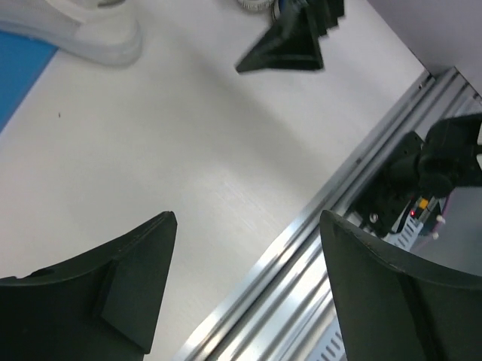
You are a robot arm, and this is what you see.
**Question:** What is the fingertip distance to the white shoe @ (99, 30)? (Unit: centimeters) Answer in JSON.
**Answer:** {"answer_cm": 30.8}

